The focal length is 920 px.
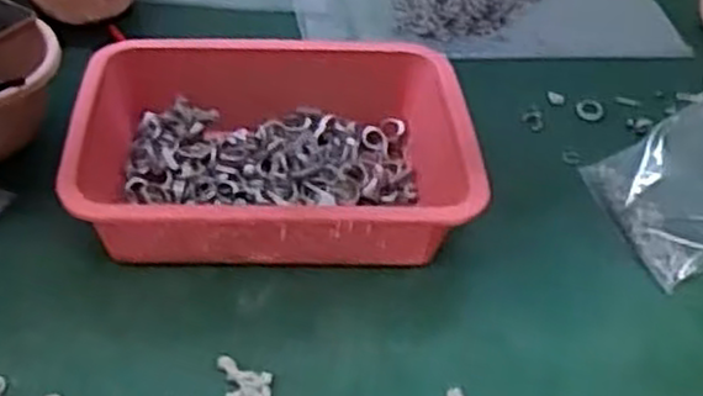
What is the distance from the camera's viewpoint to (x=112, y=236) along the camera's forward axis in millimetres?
657

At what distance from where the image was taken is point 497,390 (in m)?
0.628

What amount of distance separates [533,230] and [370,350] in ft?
0.612

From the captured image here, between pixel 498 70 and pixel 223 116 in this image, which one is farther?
pixel 498 70

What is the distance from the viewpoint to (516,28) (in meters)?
0.977

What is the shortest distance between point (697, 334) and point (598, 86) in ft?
1.043

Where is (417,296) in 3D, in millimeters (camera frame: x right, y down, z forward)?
(47, 70, 676)

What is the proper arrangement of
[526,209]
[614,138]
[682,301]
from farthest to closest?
[614,138], [526,209], [682,301]

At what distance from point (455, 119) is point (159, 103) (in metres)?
0.259

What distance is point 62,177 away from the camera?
0.629 metres

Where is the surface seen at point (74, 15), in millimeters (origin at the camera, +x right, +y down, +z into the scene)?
(-277, -182, 893)

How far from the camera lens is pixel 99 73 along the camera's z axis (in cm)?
74.1

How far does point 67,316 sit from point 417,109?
0.339 meters

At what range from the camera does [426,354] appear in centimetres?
64.1

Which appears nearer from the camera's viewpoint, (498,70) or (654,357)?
(654,357)

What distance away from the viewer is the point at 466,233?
73.3 centimetres

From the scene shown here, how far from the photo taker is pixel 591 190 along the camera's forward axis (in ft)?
2.571

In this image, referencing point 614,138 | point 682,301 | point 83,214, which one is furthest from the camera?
point 614,138

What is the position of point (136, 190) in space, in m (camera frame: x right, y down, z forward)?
(-0.170, -0.006, 0.716)

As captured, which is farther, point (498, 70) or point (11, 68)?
point (498, 70)

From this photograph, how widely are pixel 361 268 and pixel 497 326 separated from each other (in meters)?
0.104

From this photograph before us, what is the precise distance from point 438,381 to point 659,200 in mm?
253

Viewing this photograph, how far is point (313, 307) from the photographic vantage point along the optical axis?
0.660 metres
